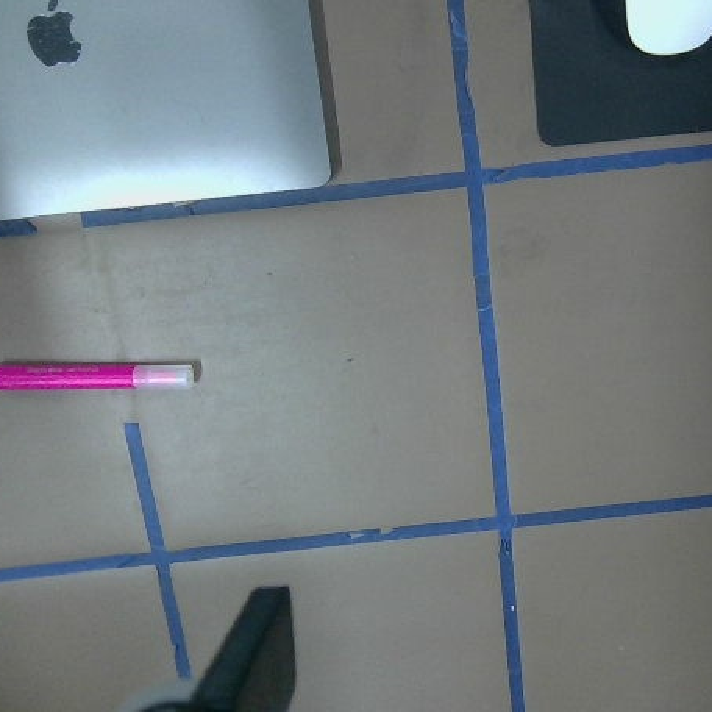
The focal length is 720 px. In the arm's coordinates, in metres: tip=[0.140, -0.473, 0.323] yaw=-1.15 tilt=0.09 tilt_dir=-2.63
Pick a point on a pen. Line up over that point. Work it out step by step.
Pen: at (8, 377)
Where the gripper would land: (470, 337)
Gap right in the picture: about -0.303 m
Gap up in the picture: about -0.018 m
Picture right, in the arm's axes = (cos(yaw), sin(yaw)) = (cos(-1.15), sin(-1.15)) = (0.408, -0.913)
Picture up, in the arm's axes = (-sin(yaw), cos(yaw)) = (0.913, 0.408)
Move = gap right * picture right + gap up * picture up = -0.303 * (0.408, -0.913) + (-0.018) * (0.913, 0.408) = (-0.140, 0.269) m
New position = tip + move = (0.140, -0.473) + (-0.140, 0.269) = (0.000, -0.204) m
Length of the move = sqrt((-0.140)^2 + 0.269^2) = 0.303 m
Already lined up (within 0.02 m)? 0.303 >= 0.02, so no
